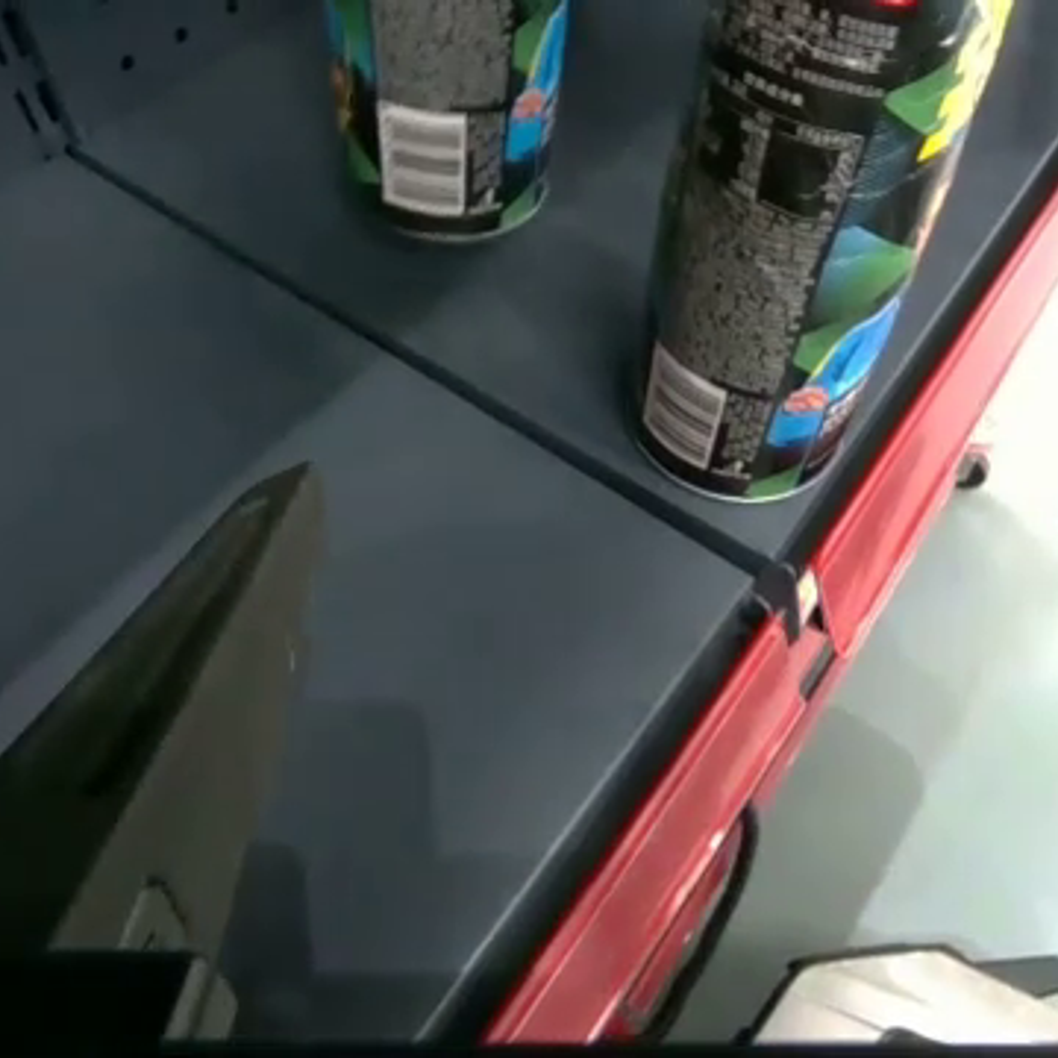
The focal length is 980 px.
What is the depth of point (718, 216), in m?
0.22
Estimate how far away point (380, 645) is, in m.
0.25
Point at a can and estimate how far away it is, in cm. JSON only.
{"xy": [841, 77], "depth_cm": 18.3}
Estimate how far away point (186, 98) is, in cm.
35.7
